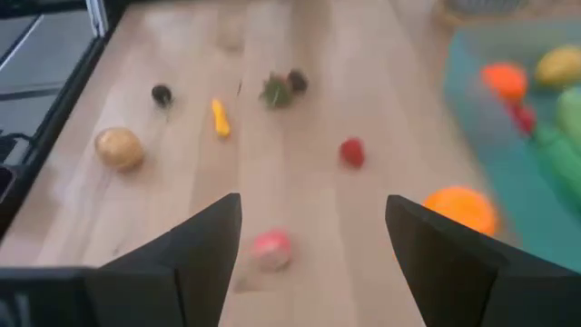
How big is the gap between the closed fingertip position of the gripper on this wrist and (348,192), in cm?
18.1

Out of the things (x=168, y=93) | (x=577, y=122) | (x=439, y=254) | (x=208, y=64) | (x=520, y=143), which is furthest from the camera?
(x=208, y=64)

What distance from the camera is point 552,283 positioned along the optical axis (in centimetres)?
4.9

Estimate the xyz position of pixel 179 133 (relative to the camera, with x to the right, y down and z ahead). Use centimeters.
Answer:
(-13.2, -3.3, 34.9)

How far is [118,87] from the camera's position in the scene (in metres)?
0.413

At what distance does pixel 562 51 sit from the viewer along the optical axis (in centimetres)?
30.8

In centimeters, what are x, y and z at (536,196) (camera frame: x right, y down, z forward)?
(18.7, 2.7, 21.9)

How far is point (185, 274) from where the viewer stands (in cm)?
6.0

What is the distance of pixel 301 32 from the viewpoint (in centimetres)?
45.3

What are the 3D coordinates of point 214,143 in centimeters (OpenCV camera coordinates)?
(-8.6, -1.9, 33.5)

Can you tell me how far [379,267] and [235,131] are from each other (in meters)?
0.211

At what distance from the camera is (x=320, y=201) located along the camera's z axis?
0.281 meters

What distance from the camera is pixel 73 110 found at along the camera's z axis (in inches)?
15.45

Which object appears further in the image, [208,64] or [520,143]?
[208,64]

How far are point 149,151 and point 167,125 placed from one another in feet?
0.132

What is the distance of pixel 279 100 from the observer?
1.157 feet

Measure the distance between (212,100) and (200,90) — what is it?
3.1 centimetres

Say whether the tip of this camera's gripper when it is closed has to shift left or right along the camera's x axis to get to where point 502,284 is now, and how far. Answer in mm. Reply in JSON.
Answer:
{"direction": "right", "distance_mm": 31}

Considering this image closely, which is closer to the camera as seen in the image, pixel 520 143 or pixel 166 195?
pixel 520 143

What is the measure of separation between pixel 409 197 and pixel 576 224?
0.114 m

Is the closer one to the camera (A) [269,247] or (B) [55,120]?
(A) [269,247]

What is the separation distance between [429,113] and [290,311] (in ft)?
0.839

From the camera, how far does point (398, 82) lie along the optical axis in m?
0.368

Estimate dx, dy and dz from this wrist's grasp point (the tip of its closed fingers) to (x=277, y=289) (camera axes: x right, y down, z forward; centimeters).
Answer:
(-2.1, 8.6, 12.8)

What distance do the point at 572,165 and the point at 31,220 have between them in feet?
1.676

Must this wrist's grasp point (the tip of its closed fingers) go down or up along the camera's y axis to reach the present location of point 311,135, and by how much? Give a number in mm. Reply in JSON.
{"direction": "up", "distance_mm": 46}

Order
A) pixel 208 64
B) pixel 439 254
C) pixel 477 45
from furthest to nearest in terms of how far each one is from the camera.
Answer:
pixel 208 64 > pixel 477 45 > pixel 439 254
